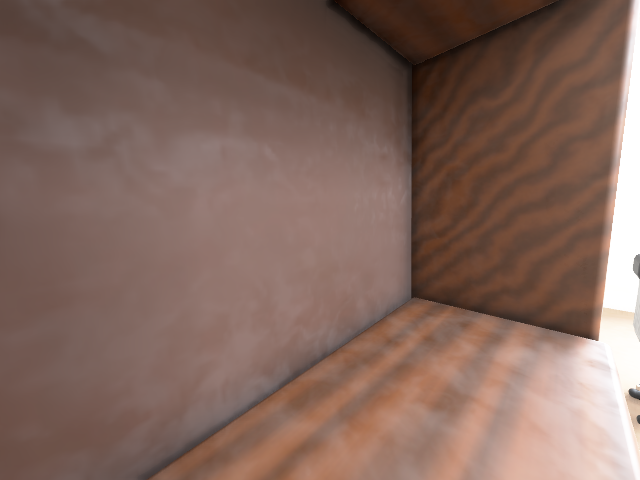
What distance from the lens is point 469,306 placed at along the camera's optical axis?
16.66 inches

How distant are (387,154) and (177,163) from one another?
1.037 ft

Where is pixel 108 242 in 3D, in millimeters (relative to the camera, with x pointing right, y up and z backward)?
(-141, -2, -162)

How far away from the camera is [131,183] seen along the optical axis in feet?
0.551

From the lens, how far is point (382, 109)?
1.244 feet

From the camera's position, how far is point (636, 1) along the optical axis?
26.4 cm

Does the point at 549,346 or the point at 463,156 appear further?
the point at 463,156

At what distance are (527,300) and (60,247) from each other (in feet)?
1.721

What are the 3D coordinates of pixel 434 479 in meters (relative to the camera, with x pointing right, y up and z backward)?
(0.079, -0.166, -0.168)

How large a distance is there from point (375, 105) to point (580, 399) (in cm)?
41.0

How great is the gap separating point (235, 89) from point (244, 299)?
192mm

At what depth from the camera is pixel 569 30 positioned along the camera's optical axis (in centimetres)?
29.9

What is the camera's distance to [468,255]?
41.3 cm

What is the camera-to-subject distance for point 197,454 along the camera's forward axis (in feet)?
0.636

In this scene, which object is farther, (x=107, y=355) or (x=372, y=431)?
(x=372, y=431)

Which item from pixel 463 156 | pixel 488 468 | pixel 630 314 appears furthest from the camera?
pixel 630 314

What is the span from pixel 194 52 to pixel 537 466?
1.308 ft

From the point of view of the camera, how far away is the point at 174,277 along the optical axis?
191 mm

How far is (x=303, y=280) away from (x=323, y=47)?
10.80 inches

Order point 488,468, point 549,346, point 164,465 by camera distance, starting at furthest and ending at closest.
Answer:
point 549,346 > point 164,465 > point 488,468

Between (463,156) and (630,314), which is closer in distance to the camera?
(463,156)

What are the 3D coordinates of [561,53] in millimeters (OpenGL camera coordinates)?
(305, 236, -306)

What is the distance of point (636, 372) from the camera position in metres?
1.751
